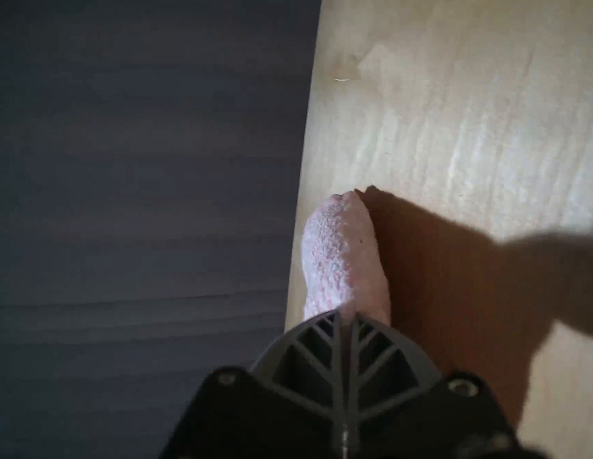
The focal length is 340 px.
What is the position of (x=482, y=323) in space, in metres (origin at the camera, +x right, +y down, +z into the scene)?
(0.080, 0.042, 0.135)

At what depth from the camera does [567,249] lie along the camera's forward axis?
0.10 meters

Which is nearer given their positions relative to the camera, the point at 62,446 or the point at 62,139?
the point at 62,139

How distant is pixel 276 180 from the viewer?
96.8 cm

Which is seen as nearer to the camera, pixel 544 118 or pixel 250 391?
pixel 250 391

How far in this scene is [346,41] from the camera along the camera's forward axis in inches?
10.04

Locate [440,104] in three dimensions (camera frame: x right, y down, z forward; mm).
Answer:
(69, -61, 151)

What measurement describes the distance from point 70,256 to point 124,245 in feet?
0.52

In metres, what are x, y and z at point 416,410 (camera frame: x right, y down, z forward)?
(0.024, 0.038, 0.066)

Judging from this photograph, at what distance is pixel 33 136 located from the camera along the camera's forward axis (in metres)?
0.76

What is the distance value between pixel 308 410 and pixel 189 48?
0.85 metres

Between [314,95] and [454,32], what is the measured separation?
0.21 metres

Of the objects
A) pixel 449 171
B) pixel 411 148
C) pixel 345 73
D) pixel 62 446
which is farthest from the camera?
pixel 62 446

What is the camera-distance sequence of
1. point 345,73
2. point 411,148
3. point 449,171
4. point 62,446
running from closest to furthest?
1. point 449,171
2. point 411,148
3. point 345,73
4. point 62,446

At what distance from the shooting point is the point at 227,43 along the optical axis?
0.76 meters

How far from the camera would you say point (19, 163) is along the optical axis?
78.1 centimetres

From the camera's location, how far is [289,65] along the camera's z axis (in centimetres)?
81.2

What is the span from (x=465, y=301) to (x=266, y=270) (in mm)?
1000

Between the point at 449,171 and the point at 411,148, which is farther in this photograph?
the point at 411,148

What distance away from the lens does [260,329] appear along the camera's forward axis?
125.1 cm

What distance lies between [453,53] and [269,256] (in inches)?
38.84

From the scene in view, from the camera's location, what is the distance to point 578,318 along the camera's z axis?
9.3 centimetres

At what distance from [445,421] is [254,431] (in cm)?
3.8
